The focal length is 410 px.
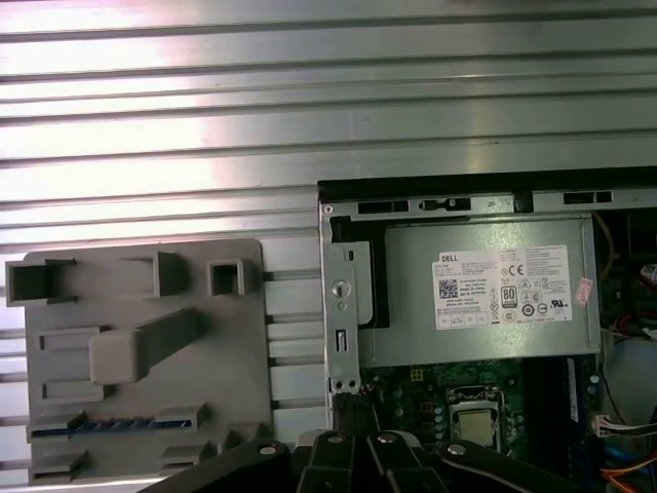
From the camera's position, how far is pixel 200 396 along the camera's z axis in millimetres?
369

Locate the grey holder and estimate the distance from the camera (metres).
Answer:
(133, 299), 0.370 metres

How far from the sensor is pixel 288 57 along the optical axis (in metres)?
0.388

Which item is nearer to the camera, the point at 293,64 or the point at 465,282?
the point at 465,282

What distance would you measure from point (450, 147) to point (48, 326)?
1.342ft

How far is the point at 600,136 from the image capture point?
1.282 ft

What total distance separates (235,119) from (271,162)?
5.4 centimetres

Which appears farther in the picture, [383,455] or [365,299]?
[365,299]

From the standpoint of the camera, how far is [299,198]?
384 millimetres

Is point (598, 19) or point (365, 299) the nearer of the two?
point (365, 299)

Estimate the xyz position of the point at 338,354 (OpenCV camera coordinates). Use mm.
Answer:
(6, 53, 209)

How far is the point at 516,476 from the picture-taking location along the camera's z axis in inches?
3.66

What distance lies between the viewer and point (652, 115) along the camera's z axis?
0.392m

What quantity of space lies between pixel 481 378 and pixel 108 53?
1.519 ft

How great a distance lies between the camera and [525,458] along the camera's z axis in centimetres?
36.2

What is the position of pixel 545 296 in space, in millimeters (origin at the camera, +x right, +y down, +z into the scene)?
(122, 25, 226)

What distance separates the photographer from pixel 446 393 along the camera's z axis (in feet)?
1.179

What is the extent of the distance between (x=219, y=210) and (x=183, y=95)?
0.380 feet
